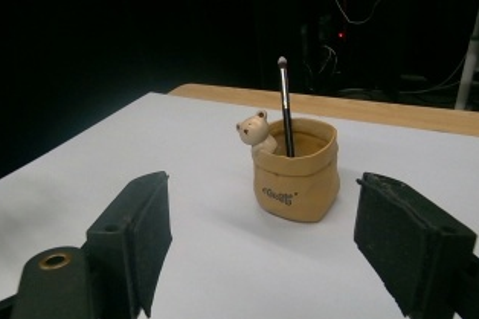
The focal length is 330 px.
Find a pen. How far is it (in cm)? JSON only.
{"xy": [282, 60], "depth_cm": 32.6}
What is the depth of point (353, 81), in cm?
200.5
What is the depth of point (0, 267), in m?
0.363
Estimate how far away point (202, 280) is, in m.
0.293
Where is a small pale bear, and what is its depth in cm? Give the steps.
Pixel: (255, 136)
Edge pixels: (243, 140), (267, 131)
Size in the image = √((267 - 243)² + (140 - 131)²) = 26 px
True size ≈ 2.2 cm
Depth = focal length · true size / size in the image = 330 · 2.2 / 26 = 27.9 cm
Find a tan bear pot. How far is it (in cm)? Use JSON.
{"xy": [296, 183], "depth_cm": 28.9}
